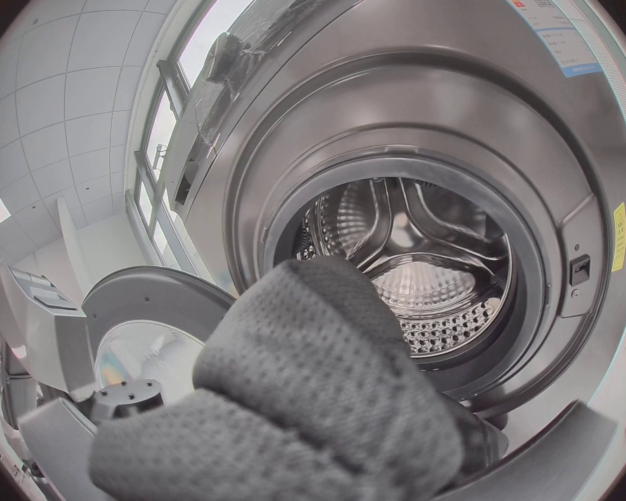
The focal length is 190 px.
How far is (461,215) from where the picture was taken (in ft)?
1.10

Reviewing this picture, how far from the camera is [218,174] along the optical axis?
0.21 m

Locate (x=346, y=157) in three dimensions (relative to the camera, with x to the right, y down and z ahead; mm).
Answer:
(26, -72, 135)

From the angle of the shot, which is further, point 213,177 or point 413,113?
point 213,177

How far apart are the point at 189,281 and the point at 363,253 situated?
39.4 cm

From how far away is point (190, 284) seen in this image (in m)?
0.26

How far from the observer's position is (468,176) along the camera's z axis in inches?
3.74

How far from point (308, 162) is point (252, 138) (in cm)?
6.6

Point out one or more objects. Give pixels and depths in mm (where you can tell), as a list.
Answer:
- drum (430, 267): 410 mm
- garment (307, 404)

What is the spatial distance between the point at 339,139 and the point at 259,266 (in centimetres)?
18.3

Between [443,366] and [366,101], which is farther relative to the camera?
[443,366]

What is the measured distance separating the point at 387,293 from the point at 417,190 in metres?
0.29

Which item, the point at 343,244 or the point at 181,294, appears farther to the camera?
the point at 343,244

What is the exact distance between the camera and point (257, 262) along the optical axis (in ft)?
0.82

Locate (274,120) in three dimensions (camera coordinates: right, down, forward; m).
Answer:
(-0.034, -0.117, 0.148)

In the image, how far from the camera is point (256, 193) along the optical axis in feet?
0.67

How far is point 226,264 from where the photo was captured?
0.28 m

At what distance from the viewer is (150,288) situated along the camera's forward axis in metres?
0.23
